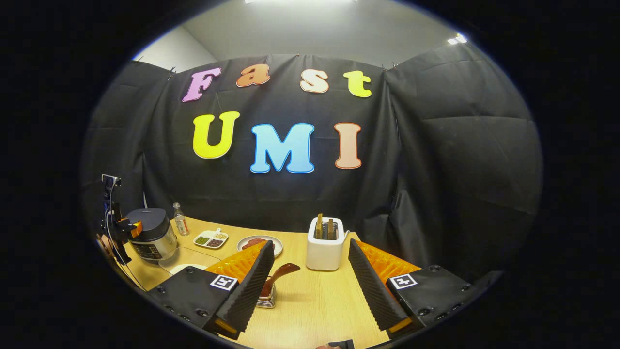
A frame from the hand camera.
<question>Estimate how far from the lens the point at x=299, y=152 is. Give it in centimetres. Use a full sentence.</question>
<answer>The point at x=299, y=152 appears at a camera distance of 82.8 centimetres.</answer>
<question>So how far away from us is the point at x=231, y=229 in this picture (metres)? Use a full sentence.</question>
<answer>The point at x=231, y=229 appears at a camera distance of 0.743 metres.</answer>
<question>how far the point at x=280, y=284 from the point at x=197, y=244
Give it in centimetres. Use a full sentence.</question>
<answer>Measured in 3D, the distance from the point at x=280, y=284 to the point at x=197, y=244 is 45.2 centimetres.</answer>
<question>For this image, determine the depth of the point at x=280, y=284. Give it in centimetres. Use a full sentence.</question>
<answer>The camera is separated from the point at x=280, y=284 by 37.5 centimetres.</answer>
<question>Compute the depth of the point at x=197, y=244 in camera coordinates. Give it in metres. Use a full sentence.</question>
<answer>Seen from the camera, the point at x=197, y=244 lies at a depth of 0.510 metres.</answer>
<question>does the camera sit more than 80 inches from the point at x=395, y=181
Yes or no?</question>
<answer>No.</answer>
